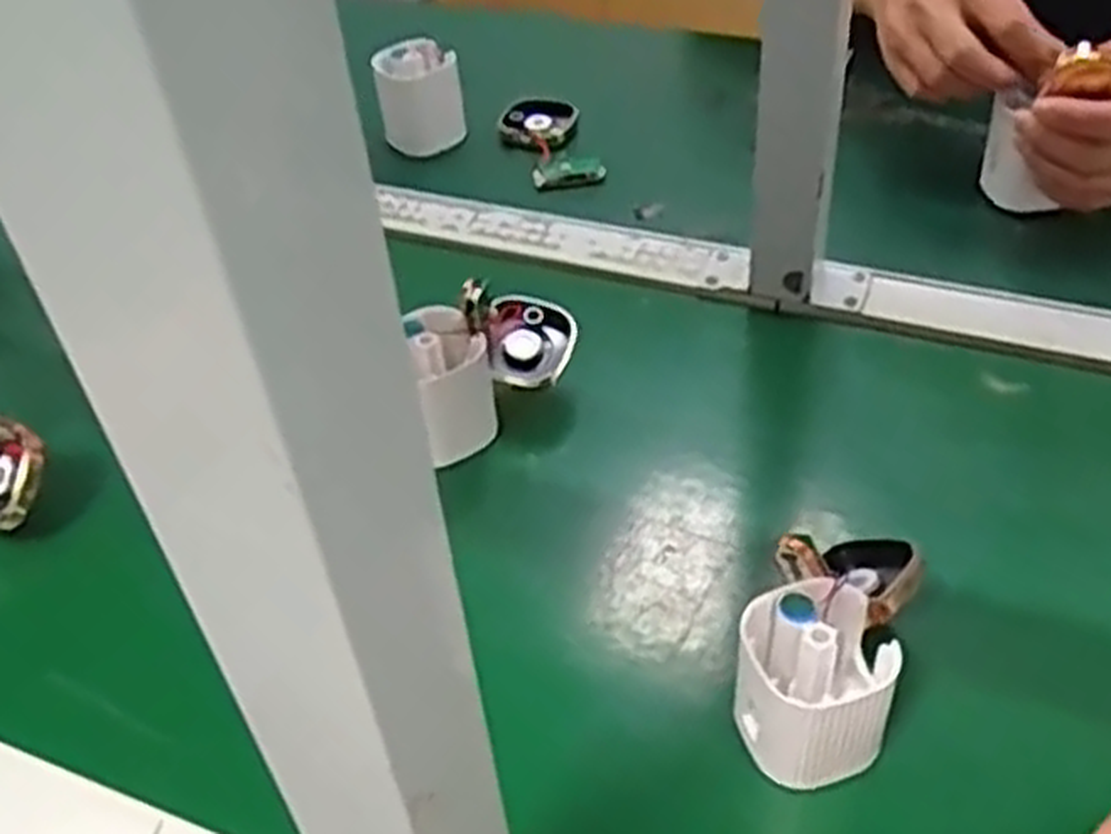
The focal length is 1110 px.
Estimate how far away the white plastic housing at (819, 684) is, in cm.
43.7
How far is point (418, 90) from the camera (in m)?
0.777
